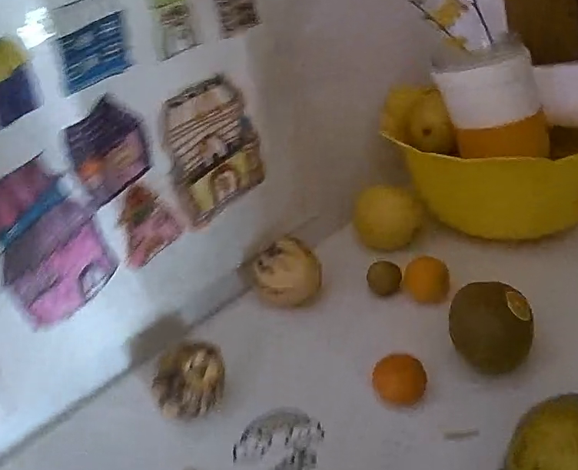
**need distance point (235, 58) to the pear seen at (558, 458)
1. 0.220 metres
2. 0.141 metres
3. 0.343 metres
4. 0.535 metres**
3.

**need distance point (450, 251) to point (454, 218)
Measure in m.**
0.029 metres

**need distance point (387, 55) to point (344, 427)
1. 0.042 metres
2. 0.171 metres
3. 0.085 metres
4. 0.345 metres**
4.

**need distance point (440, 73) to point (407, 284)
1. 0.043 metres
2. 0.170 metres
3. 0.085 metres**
2.

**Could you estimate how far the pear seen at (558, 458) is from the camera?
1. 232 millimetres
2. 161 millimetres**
1.

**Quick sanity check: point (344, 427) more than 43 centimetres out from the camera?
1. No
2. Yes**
1.

